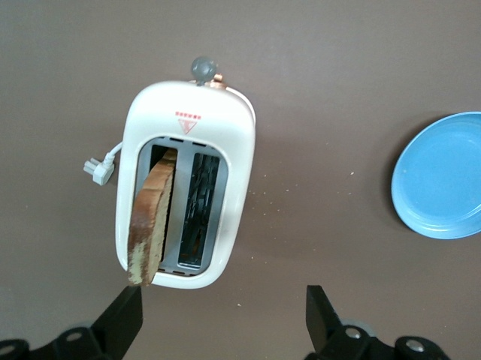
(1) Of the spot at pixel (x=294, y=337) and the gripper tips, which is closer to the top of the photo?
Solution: The gripper tips.
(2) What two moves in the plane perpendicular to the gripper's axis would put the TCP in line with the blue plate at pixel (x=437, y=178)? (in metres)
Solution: Right: 0.311 metres and up: 0.045 metres.
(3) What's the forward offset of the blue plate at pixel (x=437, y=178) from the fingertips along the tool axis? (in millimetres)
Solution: 290 millimetres.
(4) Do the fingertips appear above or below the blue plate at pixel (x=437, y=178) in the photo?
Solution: Below.
